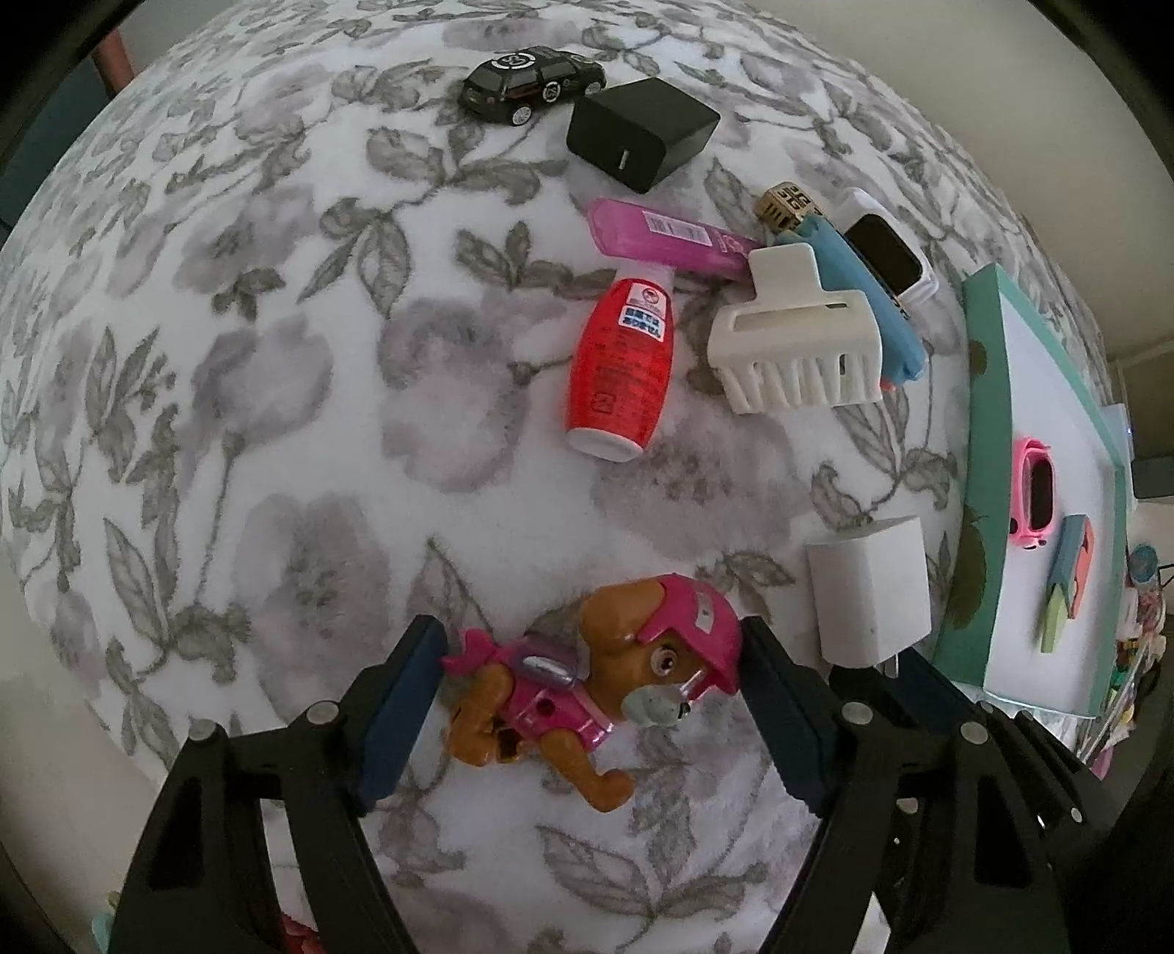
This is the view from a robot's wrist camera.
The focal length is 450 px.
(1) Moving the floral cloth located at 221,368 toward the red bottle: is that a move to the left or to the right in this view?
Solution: Right
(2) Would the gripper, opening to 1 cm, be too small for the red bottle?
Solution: Yes
